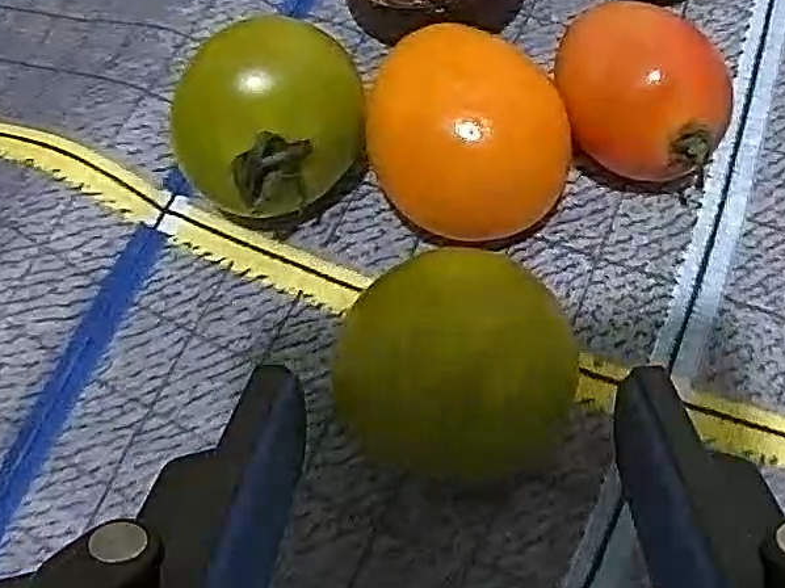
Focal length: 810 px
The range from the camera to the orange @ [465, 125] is 0.130 metres.
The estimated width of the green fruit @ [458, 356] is 0.035 metres.
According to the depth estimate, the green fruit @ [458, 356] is 0.107 metres from the camera.
